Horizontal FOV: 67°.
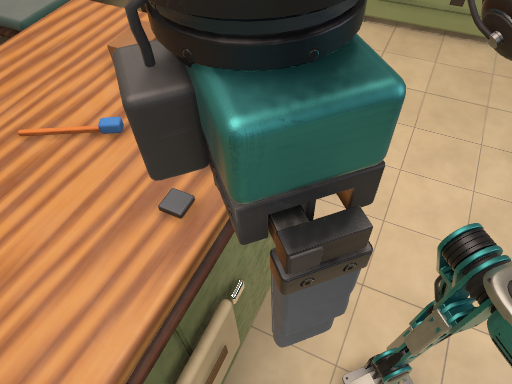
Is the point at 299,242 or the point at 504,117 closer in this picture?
the point at 299,242

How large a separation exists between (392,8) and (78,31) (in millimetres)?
2217

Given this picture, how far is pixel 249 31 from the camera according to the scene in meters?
0.090

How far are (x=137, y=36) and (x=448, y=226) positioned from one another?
178.8 cm

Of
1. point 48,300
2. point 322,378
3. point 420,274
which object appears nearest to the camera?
point 48,300

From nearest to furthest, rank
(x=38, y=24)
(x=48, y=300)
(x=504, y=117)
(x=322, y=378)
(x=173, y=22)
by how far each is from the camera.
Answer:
(x=173, y=22) < (x=48, y=300) < (x=38, y=24) < (x=322, y=378) < (x=504, y=117)

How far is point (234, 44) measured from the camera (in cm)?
9.3

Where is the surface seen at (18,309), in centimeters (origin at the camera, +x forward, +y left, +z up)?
(56.9, 34.8, -17.2)

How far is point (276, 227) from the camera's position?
0.117 m

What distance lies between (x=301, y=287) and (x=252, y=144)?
56 millimetres

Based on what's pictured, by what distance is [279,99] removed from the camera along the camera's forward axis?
0.092 meters

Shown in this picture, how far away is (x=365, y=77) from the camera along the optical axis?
3.78 inches

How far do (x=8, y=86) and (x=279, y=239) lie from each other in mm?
1039

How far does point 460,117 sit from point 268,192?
2312 millimetres

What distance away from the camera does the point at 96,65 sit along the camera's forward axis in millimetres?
965

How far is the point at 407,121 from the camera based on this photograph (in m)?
2.094

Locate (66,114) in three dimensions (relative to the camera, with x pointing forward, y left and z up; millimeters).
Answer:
(848, 415, 170)

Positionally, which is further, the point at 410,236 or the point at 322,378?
the point at 410,236

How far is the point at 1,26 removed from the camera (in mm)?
1624

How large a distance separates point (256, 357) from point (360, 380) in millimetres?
353

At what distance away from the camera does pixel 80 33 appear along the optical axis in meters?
1.067

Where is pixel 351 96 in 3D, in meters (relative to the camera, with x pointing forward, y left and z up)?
(0.093, -0.023, 0.023)
